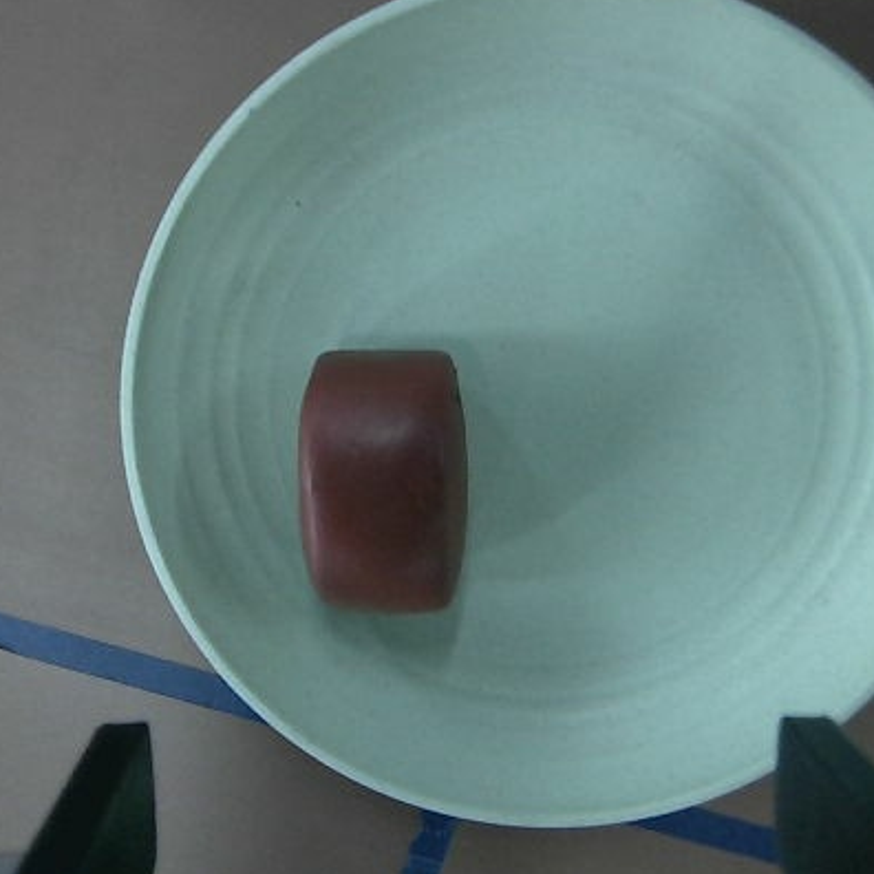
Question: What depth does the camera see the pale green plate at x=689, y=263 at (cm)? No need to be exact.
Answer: Approximately 25 cm.

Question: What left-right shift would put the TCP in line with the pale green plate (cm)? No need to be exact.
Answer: My estimate is 6 cm to the right.

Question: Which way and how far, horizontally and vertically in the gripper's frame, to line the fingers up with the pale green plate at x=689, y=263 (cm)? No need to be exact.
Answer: Move 6 cm to the right and 8 cm up.

